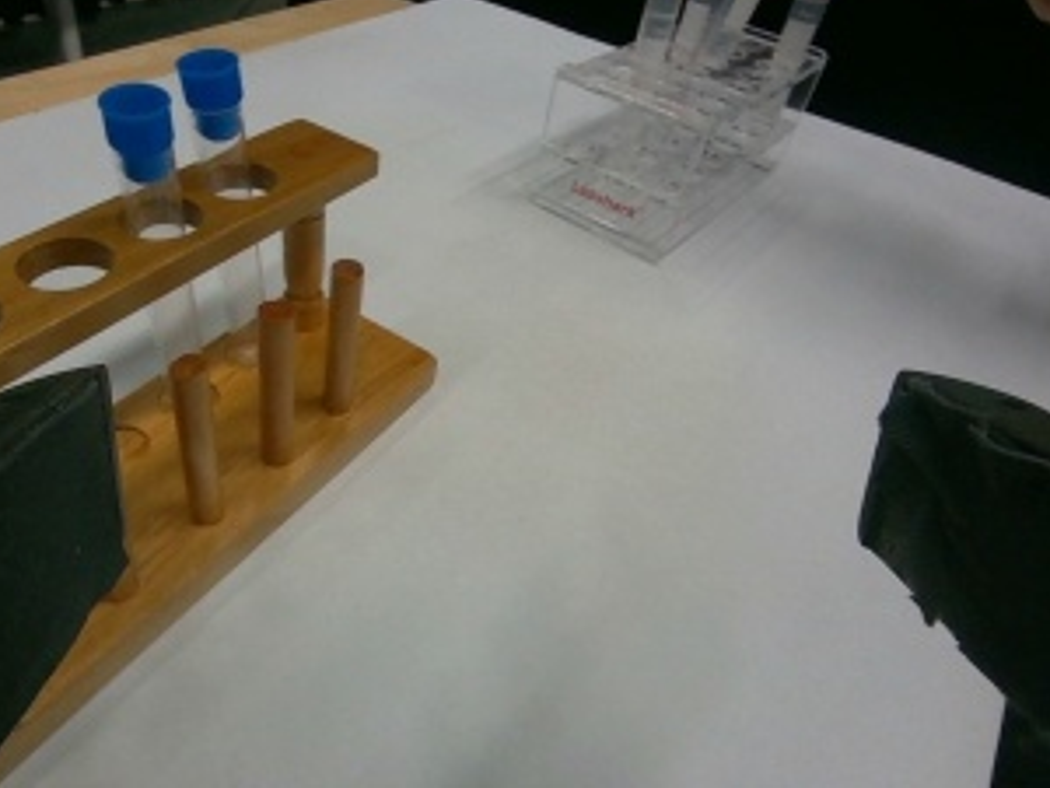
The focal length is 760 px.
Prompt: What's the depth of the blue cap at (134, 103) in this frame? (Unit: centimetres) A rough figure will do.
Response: About 18 cm

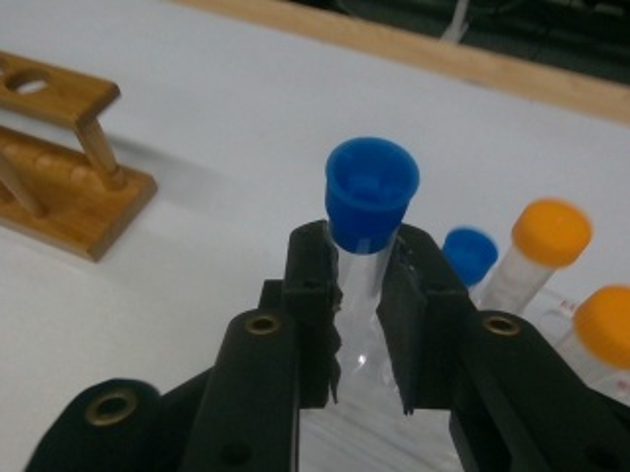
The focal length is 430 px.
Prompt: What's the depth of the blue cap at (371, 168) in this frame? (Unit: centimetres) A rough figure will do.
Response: About 7 cm

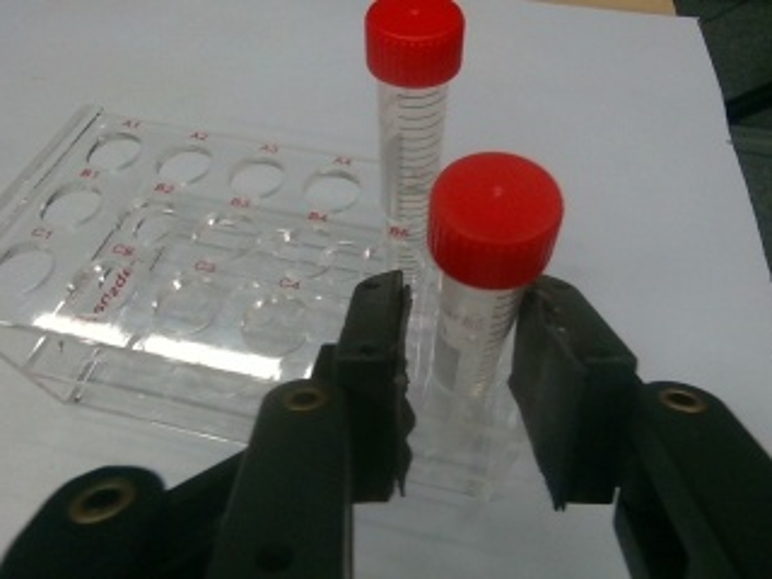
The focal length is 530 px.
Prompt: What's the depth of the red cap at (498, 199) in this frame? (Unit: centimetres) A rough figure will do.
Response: About 6 cm

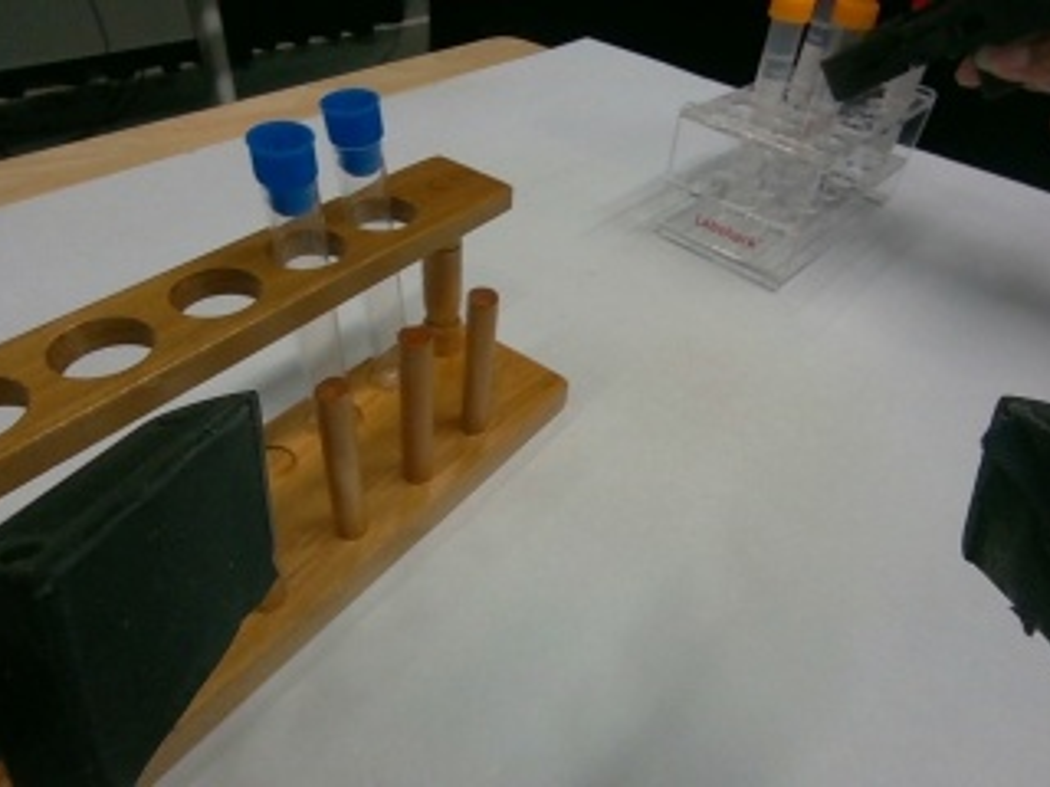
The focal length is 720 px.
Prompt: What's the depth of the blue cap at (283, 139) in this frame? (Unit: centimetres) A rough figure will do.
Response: About 18 cm

